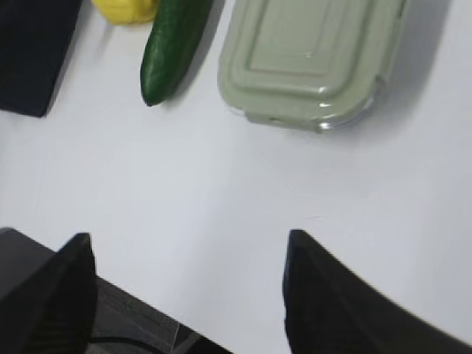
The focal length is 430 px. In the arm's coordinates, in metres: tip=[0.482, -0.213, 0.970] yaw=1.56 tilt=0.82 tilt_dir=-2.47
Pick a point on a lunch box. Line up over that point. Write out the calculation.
Lunch box: pixel (307, 49)
Where the gripper would land: (349, 251)
Offset right in the image ≈ -0.003 m
Offset up in the image ≈ 0.119 m
Image right, in the arm's axes = (cos(yaw), sin(yaw)) = (cos(1.56), sin(1.56)) = (0.011, 1.000)
Image up, in the arm's axes = (-sin(yaw), cos(yaw)) = (-1.000, 0.011)
Move = offset right * image right + offset up * image up = -0.003 * (0.011, 1.000) + 0.119 * (-1.000, 0.011) = (-0.119, -0.002) m
New position = tip + move = (0.482, -0.213) + (-0.119, -0.002) = (0.363, -0.215) m
Distance to move = sqrt((-0.119)^2 + (-0.002)^2) = 0.119 m
Lined up before the move (within 0.02 m)? 0.119 >= 0.02, so no
